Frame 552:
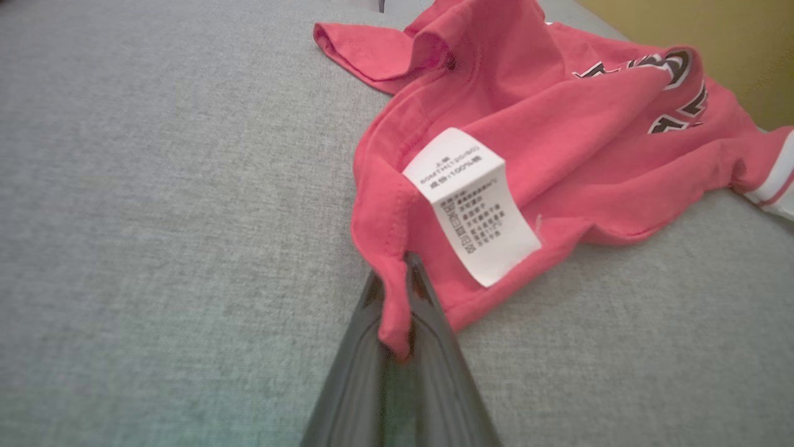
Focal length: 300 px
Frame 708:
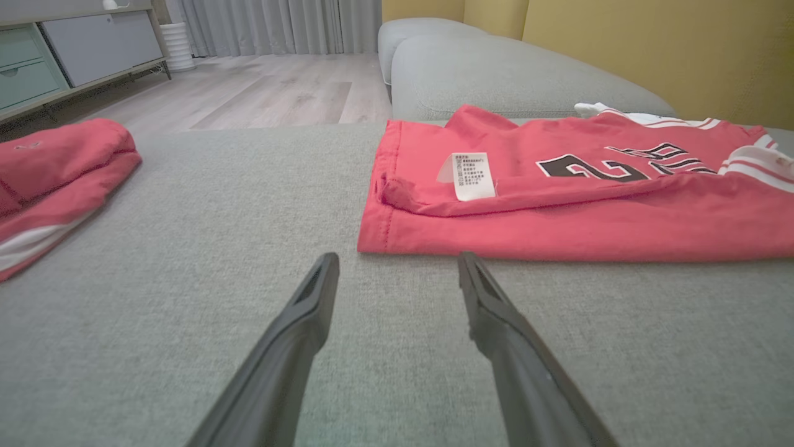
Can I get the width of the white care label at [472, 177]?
~25 mm

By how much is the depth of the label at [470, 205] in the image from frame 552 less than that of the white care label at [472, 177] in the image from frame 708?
105 mm

